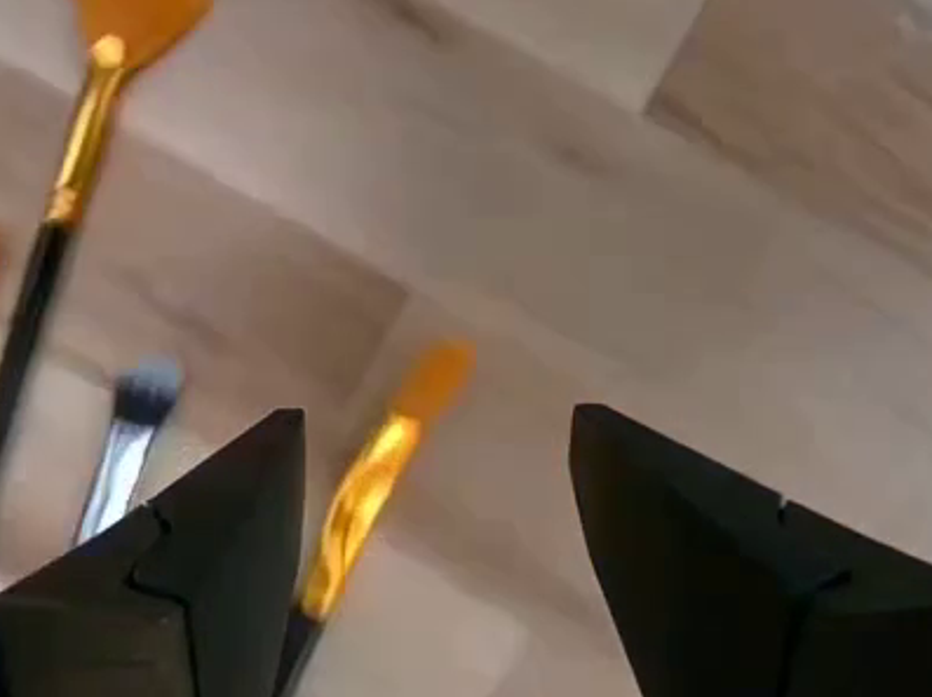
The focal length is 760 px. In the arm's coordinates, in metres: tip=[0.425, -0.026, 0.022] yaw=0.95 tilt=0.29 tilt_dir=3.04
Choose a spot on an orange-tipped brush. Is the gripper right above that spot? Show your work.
Orange-tipped brush: at (369, 477)
Going straight down, the gripper lands at: (459, 395)
Offset right in the image ≈ -0.016 m
Offset up in the image ≈ -0.014 m
Image right, in the arm's axes = (cos(yaw), sin(yaw)) = (cos(0.95), sin(0.95)) = (0.582, 0.813)
Image up, in the arm's axes = (-sin(yaw), cos(yaw)) = (-0.813, 0.582)
Move = offset right · image right + offset up · image up = -0.016 · (0.582, 0.813) + (-0.014) · (-0.813, 0.582) = (0.002, -0.021) m
New position = tip + move = (0.425, -0.026) + (0.002, -0.021) = (0.427, -0.047) m
Length of the move = √(0.002² + (-0.021)²) = 0.021 m
Lined up (within 0.02 m)? 0.021 ≥ 0.02, so no
